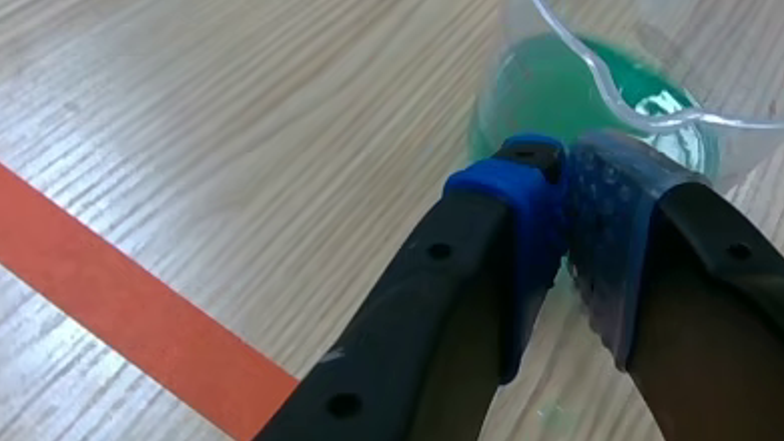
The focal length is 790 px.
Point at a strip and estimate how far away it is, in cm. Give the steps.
Location: (37, 239)
Edges: (30, 285), (77, 220)
Apparent size = √((77 − 30)² + (285 − 220)²) = 80 px
Actual size ≈ 2.0 cm
Distance = focal length × actual size / apparent size = 790 × 2.0 / 80 = 19.8 cm
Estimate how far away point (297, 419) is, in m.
0.067
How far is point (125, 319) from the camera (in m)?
0.195
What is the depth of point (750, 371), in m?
0.082
